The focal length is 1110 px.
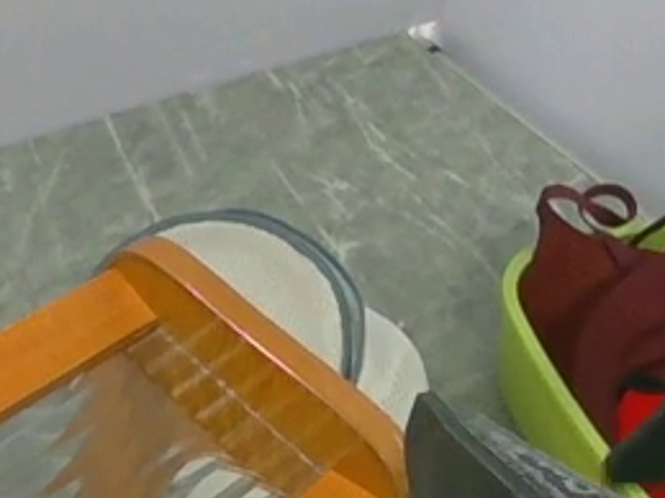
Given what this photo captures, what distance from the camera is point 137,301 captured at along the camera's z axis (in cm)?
30.7

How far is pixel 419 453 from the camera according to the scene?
0.14 metres

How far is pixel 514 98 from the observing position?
1.05 m

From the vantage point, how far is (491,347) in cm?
76.5

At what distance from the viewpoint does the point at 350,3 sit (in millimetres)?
969

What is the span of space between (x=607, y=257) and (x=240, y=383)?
0.46m

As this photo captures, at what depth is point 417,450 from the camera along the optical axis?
5.81 inches

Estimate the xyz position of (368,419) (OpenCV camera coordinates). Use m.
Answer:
(0.008, 0.042, 0.279)

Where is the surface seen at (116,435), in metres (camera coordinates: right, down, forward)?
(-0.065, 0.056, 0.328)

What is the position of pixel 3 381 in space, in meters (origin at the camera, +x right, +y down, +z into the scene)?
(-0.084, 0.034, 0.274)

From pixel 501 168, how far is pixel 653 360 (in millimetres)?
277

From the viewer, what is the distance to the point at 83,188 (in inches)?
30.52

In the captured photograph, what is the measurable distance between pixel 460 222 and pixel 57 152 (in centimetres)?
30.5

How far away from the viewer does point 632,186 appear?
0.99m

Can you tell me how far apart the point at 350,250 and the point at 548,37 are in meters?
0.32

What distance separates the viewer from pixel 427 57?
1.02 meters
